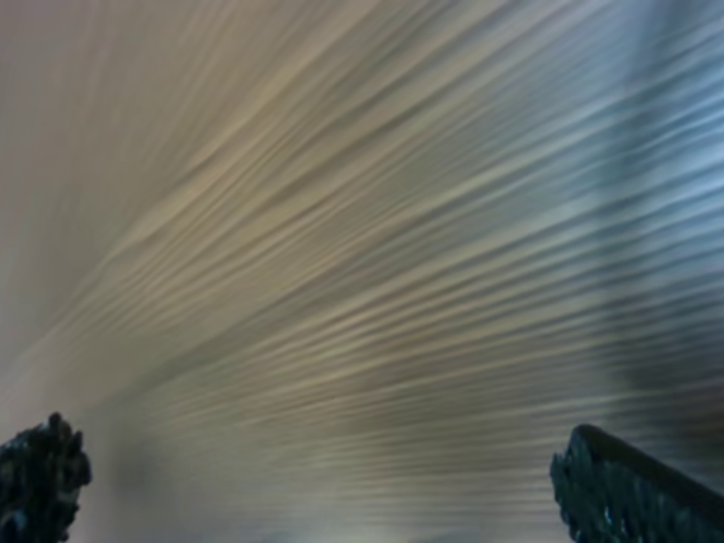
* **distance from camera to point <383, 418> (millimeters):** 172
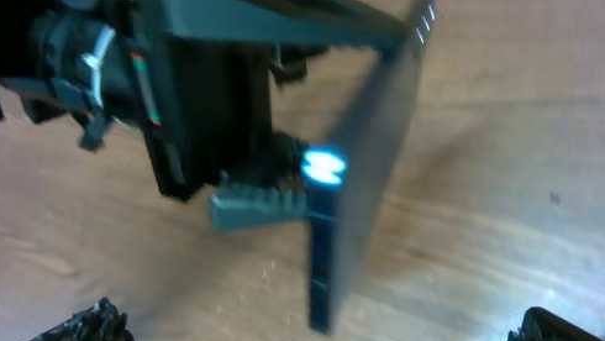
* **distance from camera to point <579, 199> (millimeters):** 253
